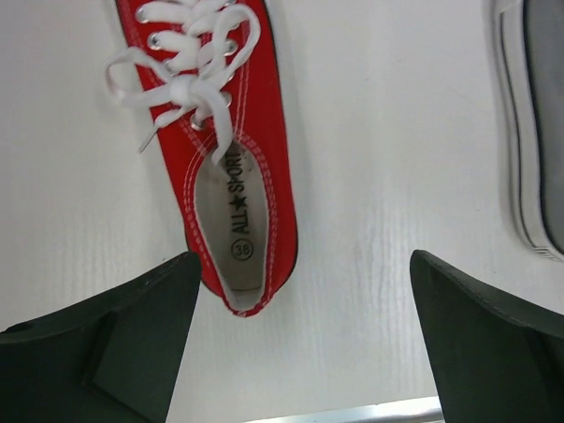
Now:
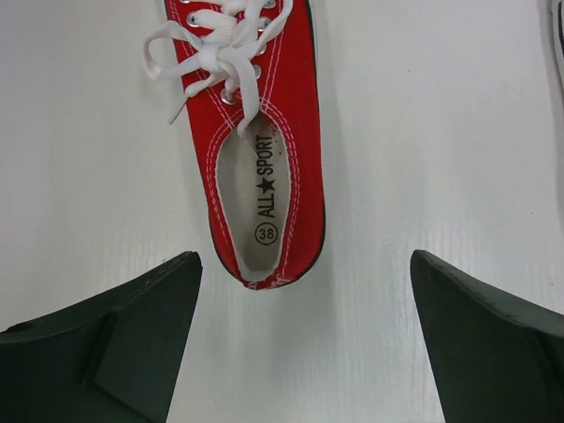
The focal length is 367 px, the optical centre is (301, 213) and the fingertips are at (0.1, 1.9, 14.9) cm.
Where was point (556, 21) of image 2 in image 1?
[498, 31]
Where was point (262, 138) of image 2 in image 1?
[231, 154]
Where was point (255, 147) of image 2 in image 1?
[225, 165]
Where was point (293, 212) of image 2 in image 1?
[272, 239]
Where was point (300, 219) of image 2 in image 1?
[279, 244]
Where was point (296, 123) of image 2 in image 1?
[269, 150]
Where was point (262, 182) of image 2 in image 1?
[234, 200]
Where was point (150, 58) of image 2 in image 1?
[111, 82]
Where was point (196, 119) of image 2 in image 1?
[169, 149]
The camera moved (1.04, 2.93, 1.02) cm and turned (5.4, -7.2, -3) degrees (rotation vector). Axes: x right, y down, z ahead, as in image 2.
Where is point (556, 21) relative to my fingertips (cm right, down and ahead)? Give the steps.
Match in image 1: (498, 31)
Lens distortion: small
With the camera's turn undone = (498, 31) rotated by (-5.4, 7.2, 3) degrees = (561, 72)
Disparity in y = 72 - 21 = 51 px
Pixels from centre = 72 - 213 = -141 px
Depth = (focal length * move down - pixels from centre * move ahead) / disparity = (367 * 2.93 - (-141) * 1.02) / 51 = (1075.31 - (-143.82)) / 51 = 1219.13 / 51 = 23.9 cm
Right of the camera ≈ 16.8 cm
Down from the camera ≈ -12.7 cm
Offset = (right, down, depth) - fingertips = (16.8, -12.7, 23.9) - (0.1, 1.9, 14.9) = (16.7, -14.6, 9.0) cm
Would the fingertips close on that exact spot? no
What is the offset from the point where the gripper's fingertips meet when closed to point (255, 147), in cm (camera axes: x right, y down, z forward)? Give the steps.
Match in image 1: (225, 165)
Lens distortion: small
With the camera's turn undone = (225, 165) rotated by (-5.4, 7.2, 3) degrees = (274, 198)
Disparity in y = 198 - 147 = 51 px
Pixels from centre = 198 - 213 = -15 px
Depth = (focal length * move down - pixels from centre * move ahead) / disparity = (367 * 2.93 - (-15) * 1.02) / 51 = (1075.31 - (-15.3)) / 51 = 1090.61 / 51 = 21.4 cm
Right of the camera = (x - centre x) * depth / focal length = (255 - 301) * 21.4 / 367 = -2.7 cm
Down from the camera = (y - centre y) * depth / focal length = (147 - 213) * 21.4 / 367 = -3.8 cm
Offset = (right, down, depth) - fingertips = (-2.7, -3.8, 21.4) - (0.1, 1.9, 14.9) = (-2.8, -5.7, 6.5) cm
Would the fingertips close on that exact spot? no
